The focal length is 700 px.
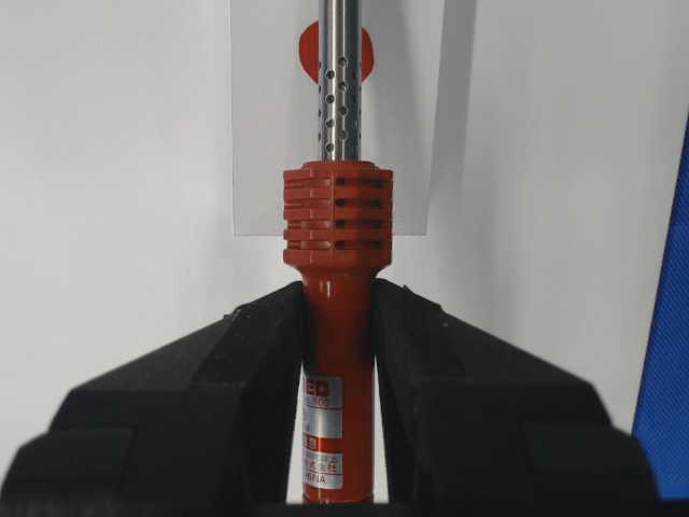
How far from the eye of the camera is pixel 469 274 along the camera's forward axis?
236 mm

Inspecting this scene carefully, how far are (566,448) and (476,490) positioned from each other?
0.039 ft

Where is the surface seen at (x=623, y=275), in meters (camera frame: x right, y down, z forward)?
(0.097, 0.002, 0.239)

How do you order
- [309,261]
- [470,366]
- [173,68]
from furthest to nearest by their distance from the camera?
[173,68]
[309,261]
[470,366]

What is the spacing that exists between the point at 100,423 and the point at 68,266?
0.164 m

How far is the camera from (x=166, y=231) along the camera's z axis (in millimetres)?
225

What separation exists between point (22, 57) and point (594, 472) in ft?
0.648

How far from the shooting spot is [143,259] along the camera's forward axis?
227 millimetres

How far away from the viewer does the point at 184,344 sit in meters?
0.104

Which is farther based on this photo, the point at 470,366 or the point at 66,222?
the point at 66,222

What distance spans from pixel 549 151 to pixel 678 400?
0.356ft

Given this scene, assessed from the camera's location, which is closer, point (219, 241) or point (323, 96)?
point (323, 96)

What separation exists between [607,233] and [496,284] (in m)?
0.040

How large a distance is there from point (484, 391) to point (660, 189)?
0.177 m

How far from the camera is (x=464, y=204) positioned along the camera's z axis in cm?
22.7

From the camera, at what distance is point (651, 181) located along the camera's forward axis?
22.9 centimetres

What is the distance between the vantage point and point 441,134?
0.719ft

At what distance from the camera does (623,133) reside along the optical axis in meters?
0.223

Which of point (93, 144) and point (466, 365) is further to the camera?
point (93, 144)

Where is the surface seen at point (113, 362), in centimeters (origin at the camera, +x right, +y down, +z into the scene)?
(-7.7, 3.2, 23.8)

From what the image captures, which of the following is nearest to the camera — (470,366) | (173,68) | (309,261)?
(470,366)

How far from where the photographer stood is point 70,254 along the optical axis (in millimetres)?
225

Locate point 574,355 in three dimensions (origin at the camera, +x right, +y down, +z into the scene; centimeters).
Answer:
(8.3, 3.1, 24.8)
